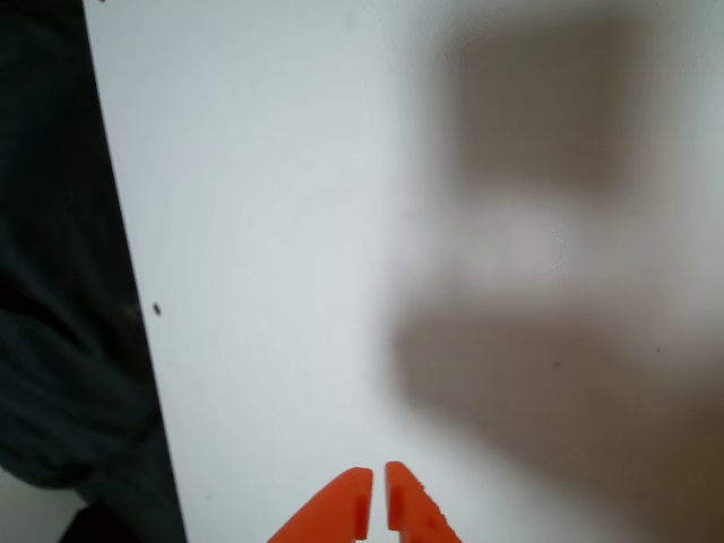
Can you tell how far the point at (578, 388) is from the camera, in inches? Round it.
roughly 4 inches
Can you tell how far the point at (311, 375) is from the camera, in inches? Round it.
roughly 7 inches
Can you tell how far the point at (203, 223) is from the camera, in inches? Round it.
roughly 7 inches
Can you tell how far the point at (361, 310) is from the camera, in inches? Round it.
roughly 6 inches
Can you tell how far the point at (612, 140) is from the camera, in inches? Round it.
roughly 3 inches
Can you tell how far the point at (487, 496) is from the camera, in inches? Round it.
roughly 6 inches
